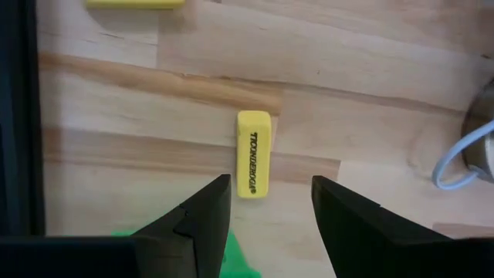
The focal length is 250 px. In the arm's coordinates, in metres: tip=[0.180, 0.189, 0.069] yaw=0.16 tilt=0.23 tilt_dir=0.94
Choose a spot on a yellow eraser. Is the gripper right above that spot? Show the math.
Yellow eraser: at (252, 120)
Where the gripper would land: (250, 152)
Offset right in the picture ≈ 0.003 m
Offset up in the picture ≈ 0.022 m
Picture right, in the arm's axes = (cos(yaw), sin(yaw)) = (cos(0.16), sin(0.16)) = (0.987, 0.159)
Picture up, in the arm's axes = (-sin(yaw), cos(yaw)) = (-0.159, 0.987)
Move = offset right × picture right + offset up × picture up = 0.003 × (0.987, 0.159) + 0.022 × (-0.159, 0.987) = (-0.001, 0.022) m
New position = tip + move = (0.180, 0.189) + (-0.001, 0.022) = (0.179, 0.211) m
Length of the move = √((-0.001)² + 0.022²) = 0.022 m
Lined up (within 0.02 m)? 0.022 ≥ 0.02, so no
